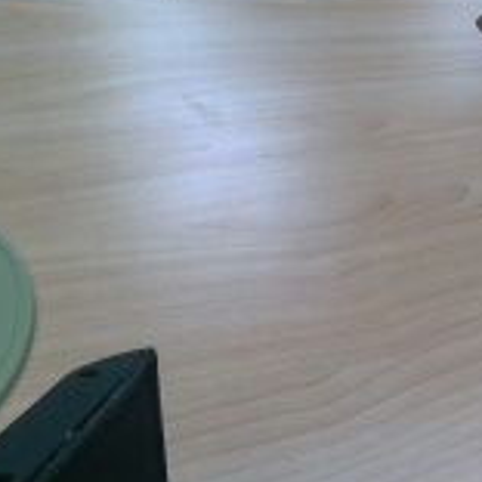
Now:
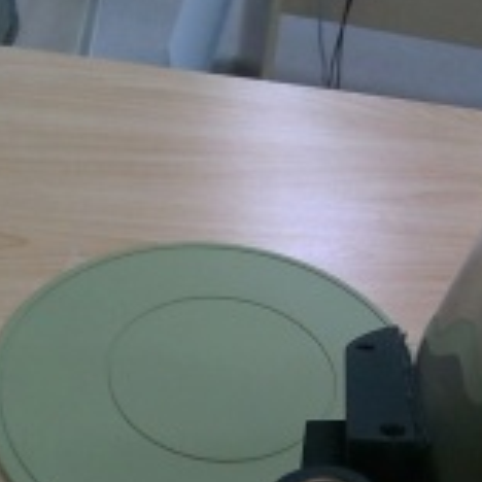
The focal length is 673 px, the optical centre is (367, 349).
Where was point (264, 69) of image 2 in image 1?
out of view
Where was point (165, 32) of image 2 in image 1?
out of view
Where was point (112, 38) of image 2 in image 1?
out of view
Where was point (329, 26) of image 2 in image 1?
out of view
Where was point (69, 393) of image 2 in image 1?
out of view
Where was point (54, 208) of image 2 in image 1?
out of view
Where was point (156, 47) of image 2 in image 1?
out of view
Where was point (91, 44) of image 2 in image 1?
out of view
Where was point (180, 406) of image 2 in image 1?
out of view
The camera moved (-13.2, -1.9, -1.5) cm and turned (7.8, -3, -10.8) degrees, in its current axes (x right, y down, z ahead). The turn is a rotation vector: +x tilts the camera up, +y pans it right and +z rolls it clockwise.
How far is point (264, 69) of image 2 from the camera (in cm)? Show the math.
In image 1: out of view, so can't triangulate
Depth by eye ≈ 162.5 cm
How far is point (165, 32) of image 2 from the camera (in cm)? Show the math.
In image 1: out of view, so can't triangulate
Depth by eye ≈ 205.2 cm
